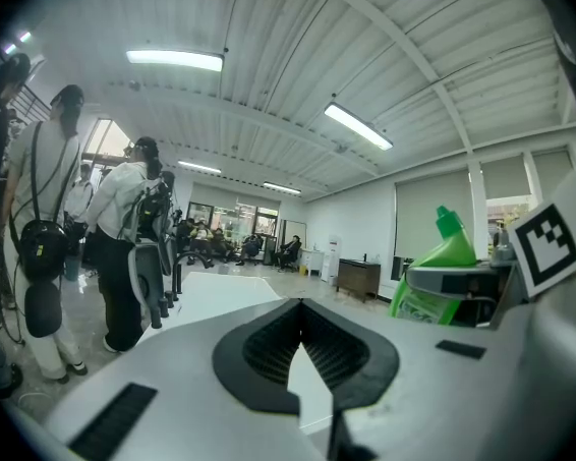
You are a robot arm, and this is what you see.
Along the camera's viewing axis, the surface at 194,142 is 310.3 cm out.
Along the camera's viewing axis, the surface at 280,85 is 152.4 cm out.
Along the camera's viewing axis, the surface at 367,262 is 318.9 cm out.
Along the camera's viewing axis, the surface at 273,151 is 322.2 cm out.
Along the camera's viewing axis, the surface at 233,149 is 330.7 cm out.
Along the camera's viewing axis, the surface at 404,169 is 246.1 cm out.
